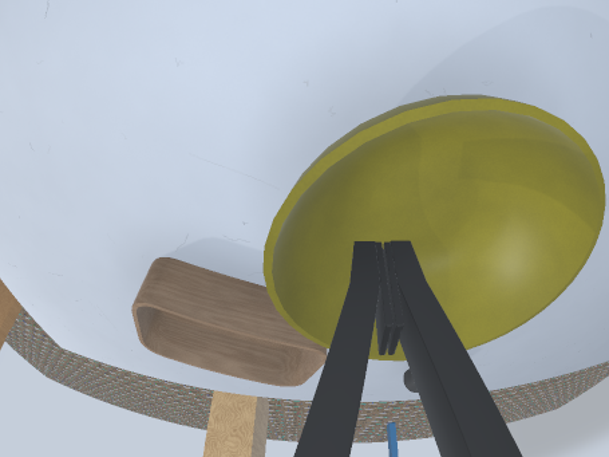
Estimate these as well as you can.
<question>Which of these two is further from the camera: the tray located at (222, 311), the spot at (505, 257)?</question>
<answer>The tray located at (222, 311).</answer>
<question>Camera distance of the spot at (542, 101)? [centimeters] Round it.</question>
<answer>Approximately 10 cm.</answer>
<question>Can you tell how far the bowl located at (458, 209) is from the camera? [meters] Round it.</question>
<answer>Approximately 0.13 m.</answer>
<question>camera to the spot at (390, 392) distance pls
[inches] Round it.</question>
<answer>Approximately 12 in.</answer>
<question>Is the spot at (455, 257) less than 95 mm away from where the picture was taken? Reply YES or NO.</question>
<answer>NO.</answer>
